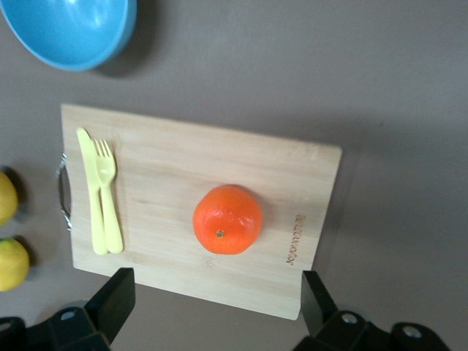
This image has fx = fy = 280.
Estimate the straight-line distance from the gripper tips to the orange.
The gap is 12.5 cm.
